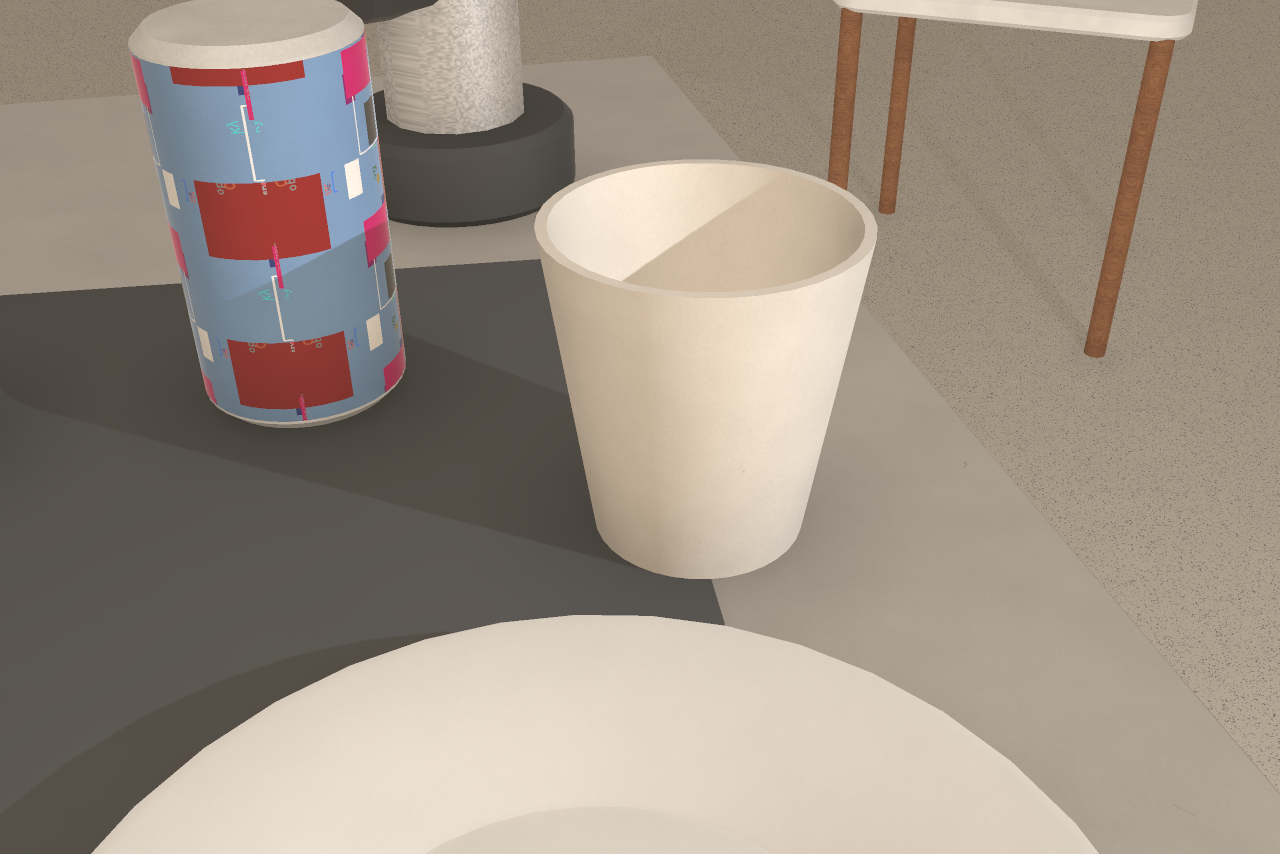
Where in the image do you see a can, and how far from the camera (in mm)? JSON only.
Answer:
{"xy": [274, 203], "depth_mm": 356}

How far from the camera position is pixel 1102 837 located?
26.6 centimetres

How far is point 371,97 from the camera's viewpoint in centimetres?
37.3

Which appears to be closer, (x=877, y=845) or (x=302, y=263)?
(x=877, y=845)

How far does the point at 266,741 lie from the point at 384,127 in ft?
1.113

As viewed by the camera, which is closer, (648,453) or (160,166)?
(648,453)

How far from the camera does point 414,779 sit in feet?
0.874

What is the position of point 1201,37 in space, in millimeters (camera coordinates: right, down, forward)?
(1360, -943, 3024)

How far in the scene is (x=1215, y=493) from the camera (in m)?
1.447

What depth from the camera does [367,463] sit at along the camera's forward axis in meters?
0.384

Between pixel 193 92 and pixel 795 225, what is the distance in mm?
168

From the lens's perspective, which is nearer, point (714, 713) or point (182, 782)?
point (182, 782)

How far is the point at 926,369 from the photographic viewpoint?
5.547ft

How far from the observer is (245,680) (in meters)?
0.305

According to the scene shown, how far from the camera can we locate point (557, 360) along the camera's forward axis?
1.434 feet

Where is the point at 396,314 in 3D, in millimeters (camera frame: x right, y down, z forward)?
(-80, -37, 410)

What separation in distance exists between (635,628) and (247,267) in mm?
165

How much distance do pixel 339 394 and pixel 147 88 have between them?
0.346 ft
